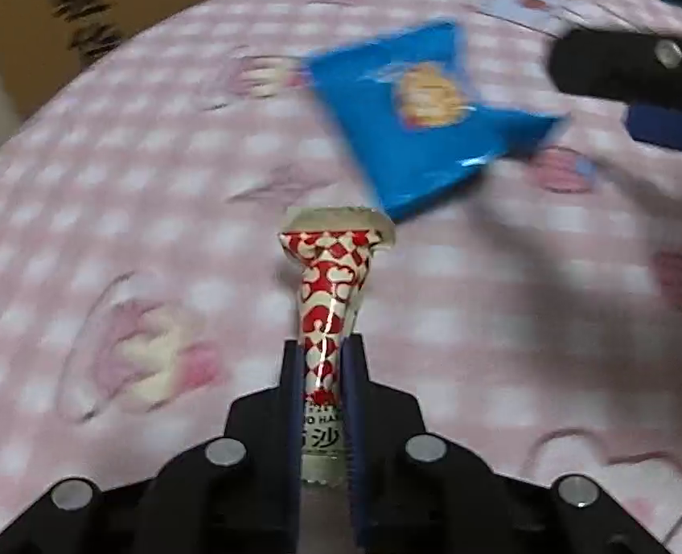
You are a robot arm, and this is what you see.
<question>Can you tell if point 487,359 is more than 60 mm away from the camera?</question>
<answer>Yes.</answer>
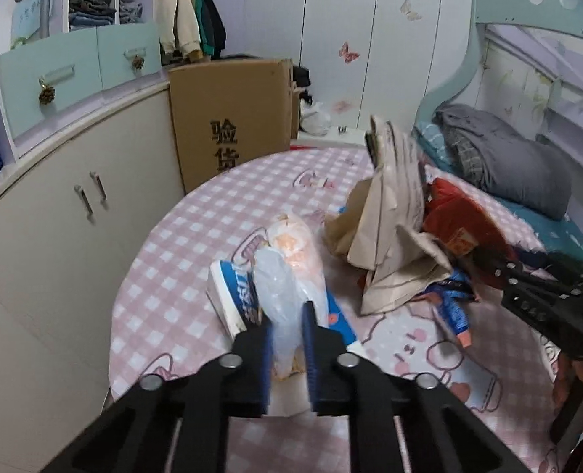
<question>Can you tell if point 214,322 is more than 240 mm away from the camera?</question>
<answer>No.</answer>
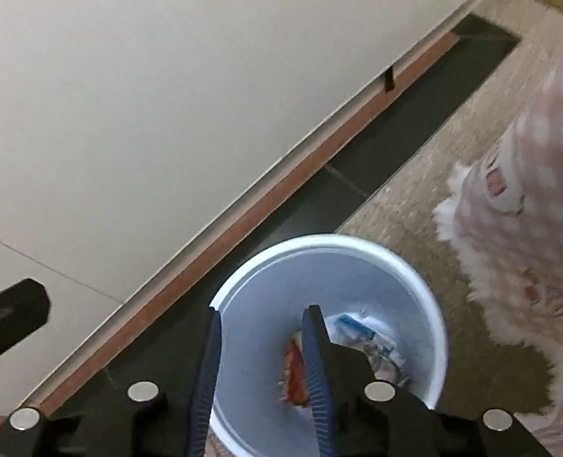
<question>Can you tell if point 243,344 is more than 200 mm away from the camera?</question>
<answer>Yes.</answer>
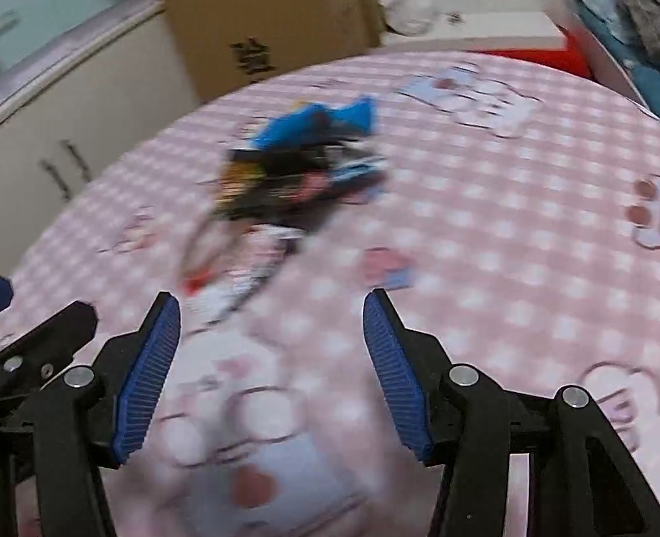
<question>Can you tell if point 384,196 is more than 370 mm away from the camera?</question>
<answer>No.</answer>
